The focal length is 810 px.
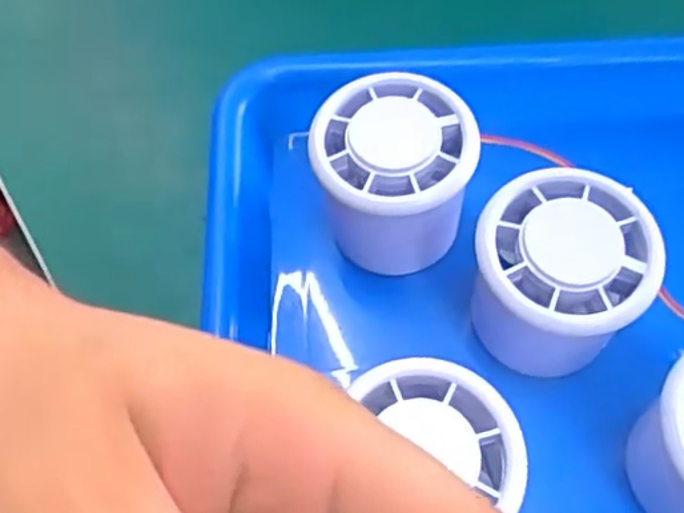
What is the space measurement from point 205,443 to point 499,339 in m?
0.170

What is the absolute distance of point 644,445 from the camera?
266mm

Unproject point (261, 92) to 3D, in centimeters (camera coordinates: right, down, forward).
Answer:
(-3.2, -6.6, 32.3)

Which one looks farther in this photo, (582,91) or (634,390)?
(582,91)

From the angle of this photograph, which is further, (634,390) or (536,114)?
(536,114)

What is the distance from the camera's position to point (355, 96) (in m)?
0.278

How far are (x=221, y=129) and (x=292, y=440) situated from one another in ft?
0.613

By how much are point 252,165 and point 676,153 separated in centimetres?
17.2

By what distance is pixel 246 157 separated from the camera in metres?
0.320

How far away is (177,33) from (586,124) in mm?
224

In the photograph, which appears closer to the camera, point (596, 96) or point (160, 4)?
point (596, 96)

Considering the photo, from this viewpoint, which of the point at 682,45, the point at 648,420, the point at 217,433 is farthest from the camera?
the point at 682,45

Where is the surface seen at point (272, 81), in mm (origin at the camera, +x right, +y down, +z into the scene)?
(-28, -71, 323)

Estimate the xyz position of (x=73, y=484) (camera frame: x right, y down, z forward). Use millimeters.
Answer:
(-43, 37, 131)

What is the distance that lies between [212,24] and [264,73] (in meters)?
0.130

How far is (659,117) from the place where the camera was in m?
0.326

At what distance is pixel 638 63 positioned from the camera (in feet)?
1.041

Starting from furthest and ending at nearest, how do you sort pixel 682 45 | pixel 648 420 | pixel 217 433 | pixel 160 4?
1. pixel 160 4
2. pixel 682 45
3. pixel 648 420
4. pixel 217 433

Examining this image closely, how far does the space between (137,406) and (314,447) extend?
31 millimetres

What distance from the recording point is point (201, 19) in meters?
0.433

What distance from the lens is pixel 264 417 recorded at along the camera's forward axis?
5.64 inches

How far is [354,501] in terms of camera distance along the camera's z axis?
0.137 meters

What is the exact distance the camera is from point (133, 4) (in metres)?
0.422
